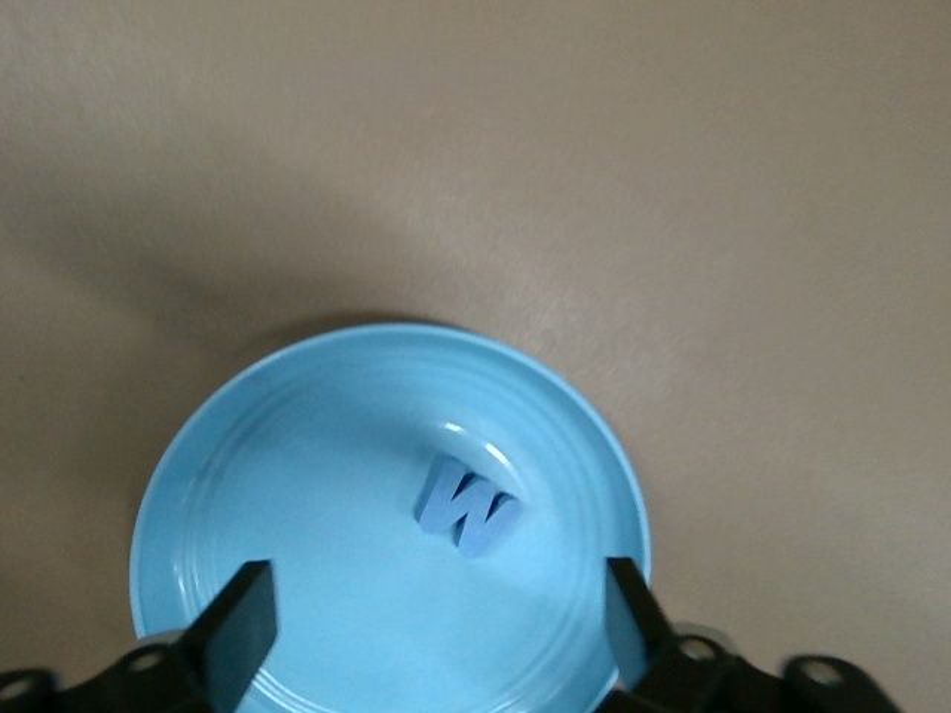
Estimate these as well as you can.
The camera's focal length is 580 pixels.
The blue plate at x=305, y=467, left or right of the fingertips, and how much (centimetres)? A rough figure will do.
Left by 6 cm.
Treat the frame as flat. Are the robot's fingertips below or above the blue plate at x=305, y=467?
Below.
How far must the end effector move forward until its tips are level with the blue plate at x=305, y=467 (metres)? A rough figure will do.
0.07 m.
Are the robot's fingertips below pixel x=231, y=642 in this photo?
No.
